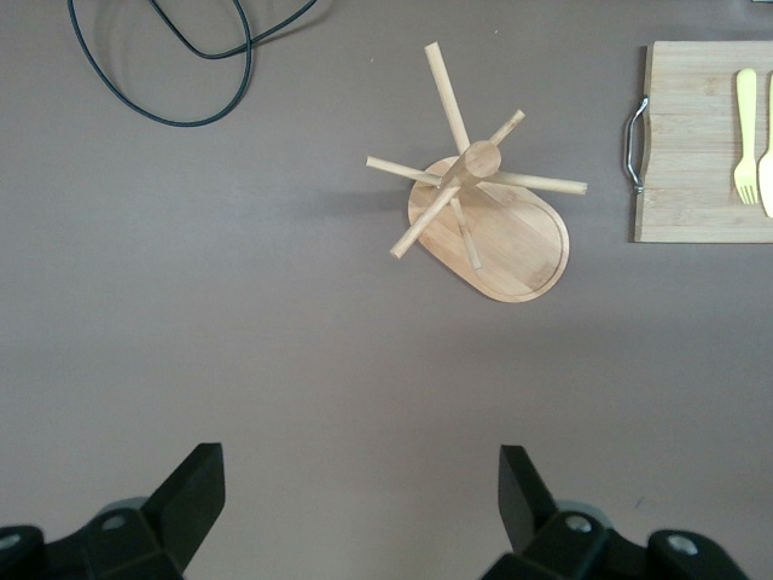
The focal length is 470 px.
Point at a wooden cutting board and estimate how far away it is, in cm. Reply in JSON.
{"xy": [689, 202], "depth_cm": 57.6}
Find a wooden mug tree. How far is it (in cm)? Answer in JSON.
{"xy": [505, 242], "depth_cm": 59.1}
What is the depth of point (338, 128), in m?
0.583
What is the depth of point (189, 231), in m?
0.599
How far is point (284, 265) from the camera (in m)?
0.603
